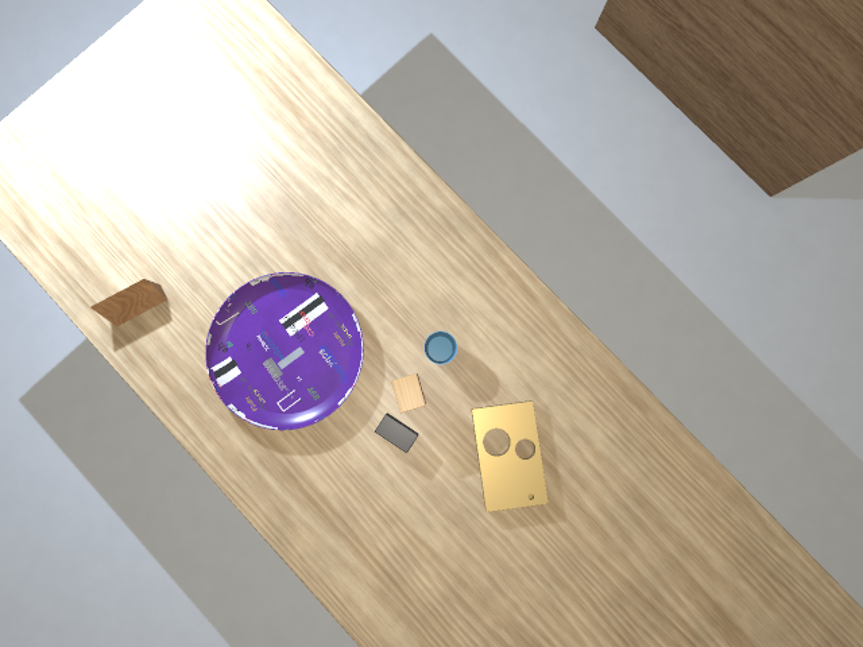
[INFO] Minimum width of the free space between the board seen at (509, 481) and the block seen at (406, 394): 3.0 in
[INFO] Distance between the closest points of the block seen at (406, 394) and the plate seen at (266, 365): 2.2 in
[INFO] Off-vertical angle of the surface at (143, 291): 29°
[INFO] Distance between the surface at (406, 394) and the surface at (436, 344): 4.3 in
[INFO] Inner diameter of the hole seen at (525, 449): 1.3 in
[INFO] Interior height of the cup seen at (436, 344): 1.4 in
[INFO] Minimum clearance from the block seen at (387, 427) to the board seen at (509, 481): 3.6 in
